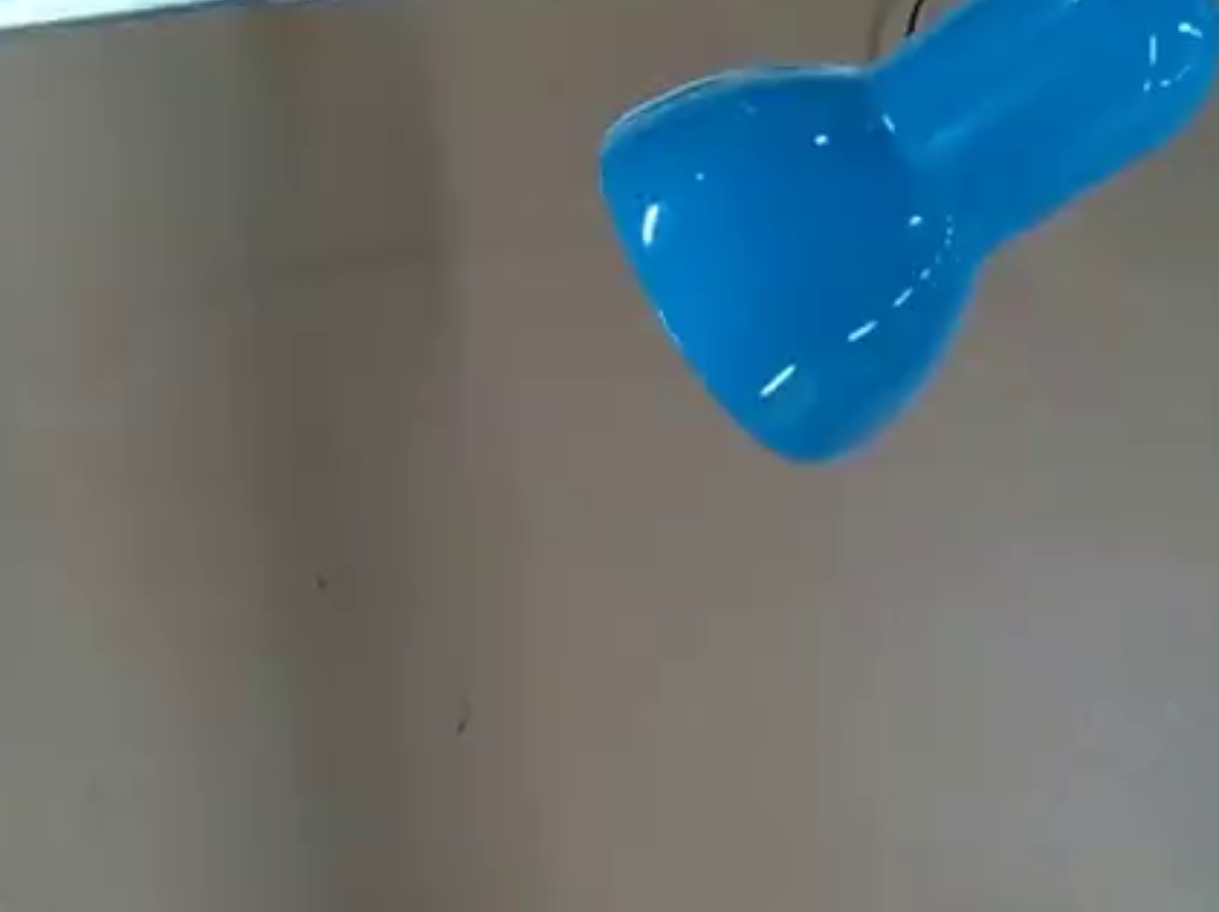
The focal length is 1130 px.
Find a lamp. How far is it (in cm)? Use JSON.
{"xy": [812, 215], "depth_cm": 26.3}
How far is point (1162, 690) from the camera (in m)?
0.575
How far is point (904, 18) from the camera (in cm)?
56.7
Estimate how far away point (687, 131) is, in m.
0.268
